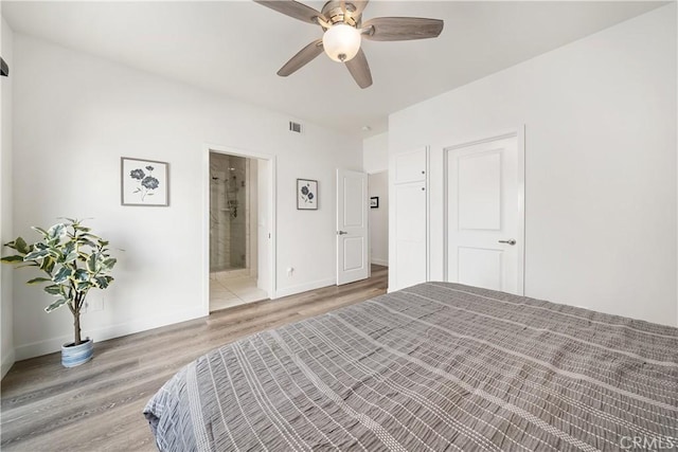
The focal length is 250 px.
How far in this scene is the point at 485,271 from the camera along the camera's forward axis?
2.76 metres

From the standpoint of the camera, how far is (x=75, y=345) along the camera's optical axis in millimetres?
2002

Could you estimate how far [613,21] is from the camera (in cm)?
190

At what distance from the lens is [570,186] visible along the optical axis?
2.17m

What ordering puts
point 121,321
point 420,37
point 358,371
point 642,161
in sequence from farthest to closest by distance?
1. point 121,321
2. point 642,161
3. point 420,37
4. point 358,371

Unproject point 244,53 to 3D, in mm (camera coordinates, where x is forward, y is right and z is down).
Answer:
(2229, -842, -1533)

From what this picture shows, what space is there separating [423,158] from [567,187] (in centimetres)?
147

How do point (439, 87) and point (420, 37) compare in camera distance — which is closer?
point (420, 37)

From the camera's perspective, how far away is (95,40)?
6.84 feet

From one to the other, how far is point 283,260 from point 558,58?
12.0 ft

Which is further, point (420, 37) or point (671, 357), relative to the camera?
point (420, 37)

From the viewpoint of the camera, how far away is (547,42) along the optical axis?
212cm

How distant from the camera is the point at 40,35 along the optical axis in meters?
2.03

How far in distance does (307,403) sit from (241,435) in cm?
18

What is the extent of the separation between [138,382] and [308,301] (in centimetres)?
194

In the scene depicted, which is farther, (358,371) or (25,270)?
(25,270)

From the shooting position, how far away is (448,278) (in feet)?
10.0

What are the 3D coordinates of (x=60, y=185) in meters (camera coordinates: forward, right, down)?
(2.17, -2.41, -0.35)

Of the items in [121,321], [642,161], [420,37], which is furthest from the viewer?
[121,321]

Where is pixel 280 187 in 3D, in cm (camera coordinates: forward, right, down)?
(357, -84, -54)

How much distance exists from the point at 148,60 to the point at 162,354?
267 centimetres

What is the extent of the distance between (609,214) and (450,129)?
1643 millimetres

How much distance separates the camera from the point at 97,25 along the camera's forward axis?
6.30ft
